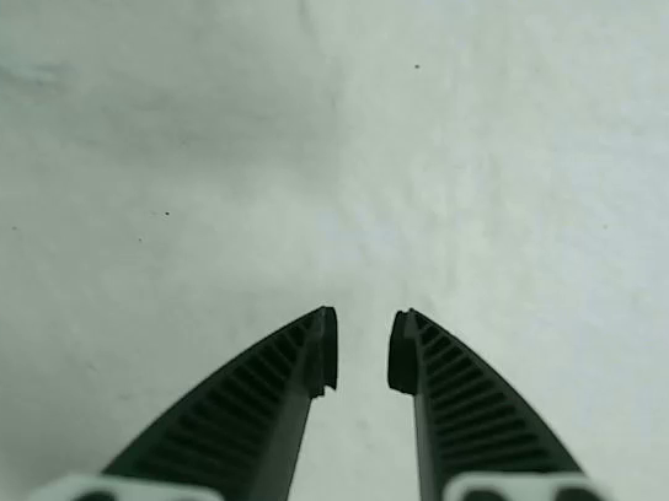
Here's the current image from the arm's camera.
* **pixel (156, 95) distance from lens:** 0.150m
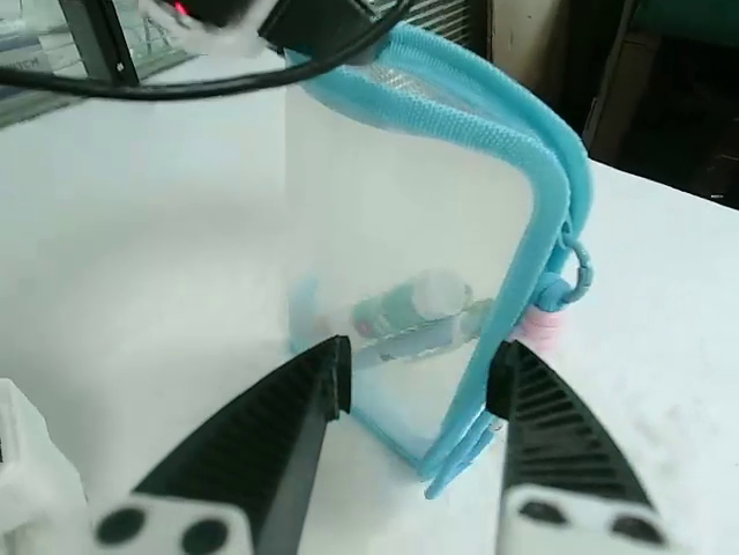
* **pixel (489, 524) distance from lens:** 0.269m
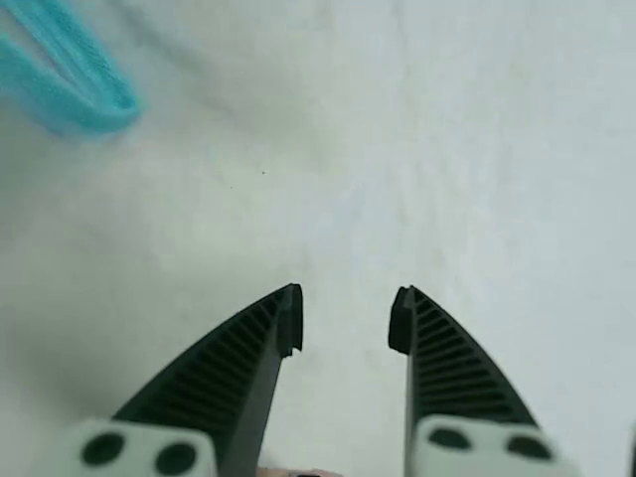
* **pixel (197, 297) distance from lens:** 0.208m
